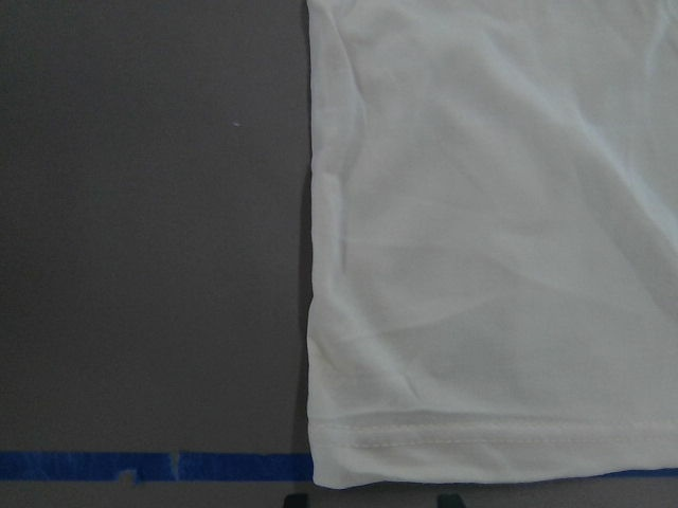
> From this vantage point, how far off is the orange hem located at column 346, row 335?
I can't see the orange hem here.
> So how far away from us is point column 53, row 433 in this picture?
It's about 17.4 centimeters away.
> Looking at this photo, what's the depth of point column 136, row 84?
Around 18.7 centimeters.
